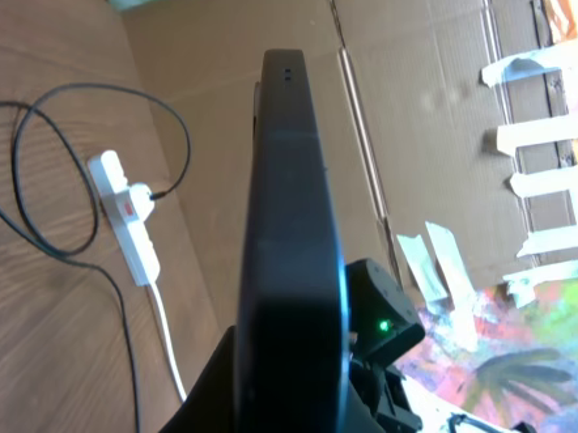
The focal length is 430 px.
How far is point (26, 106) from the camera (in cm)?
48.5
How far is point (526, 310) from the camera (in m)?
0.97
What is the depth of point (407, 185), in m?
0.94
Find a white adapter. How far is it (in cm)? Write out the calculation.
Position in the image: (128, 203)
Edge pixels: (109, 151), (156, 276)
Size in the image = sqrt((156 - 109)^2 + (276 - 151)^2) = 134 px
Physical size ≈ 20.2 cm
Distance = focal length * physical size / size in the image = 430 * 20.2 / 134 = 64.8 cm
